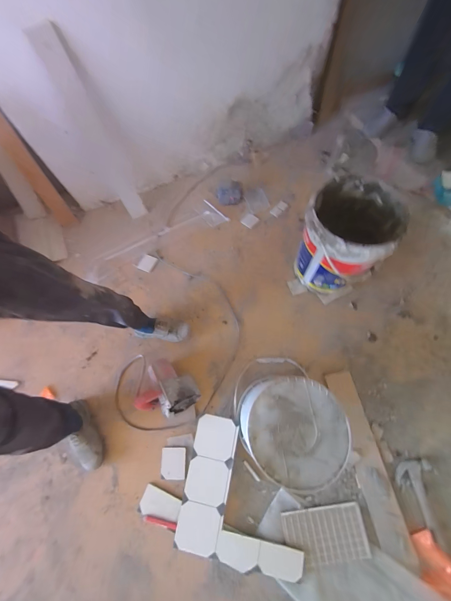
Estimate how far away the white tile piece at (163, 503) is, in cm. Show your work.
Opposite edges: (140, 499), (180, 510)
True size ≈ 14.0 cm
Size in pixels = √((180 − 140)² + (510 − 499)²) = 41 px
Focal length ≈ 240 px
Depth = focal length × true size ÷ size in pixels = 240 × 14.0 ÷ 41 = 82.0 cm
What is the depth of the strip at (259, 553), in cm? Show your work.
Opposite edges: (216, 547), (303, 569)
True size ≈ 28.5 cm
Size in pixels = √((303 − 216)² + (569 − 547)²) = 90 px
Depth = focal length × true size ÷ size in pixels = 240 × 28.5 ÷ 90 = 76.0 cm
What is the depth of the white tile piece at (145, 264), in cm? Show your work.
Opposite edges: (153, 256), (142, 271)
True size ≈ 9.1 cm
Size in pixels = √((153 − 142)² + (271 − 256)²) = 19 px
Depth = focal length × true size ÷ size in pixels = 240 × 9.1 ÷ 19 = 114.9 cm
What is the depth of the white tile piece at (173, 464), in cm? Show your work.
Opposite edges: (173, 447), (173, 481)
True size ≈ 12.1 cm
Size in pixels = 481 − 447 = 34 px
Depth = focal length × true size ÷ size in pixels = 240 × 12.1 ÷ 34 = 85.4 cm
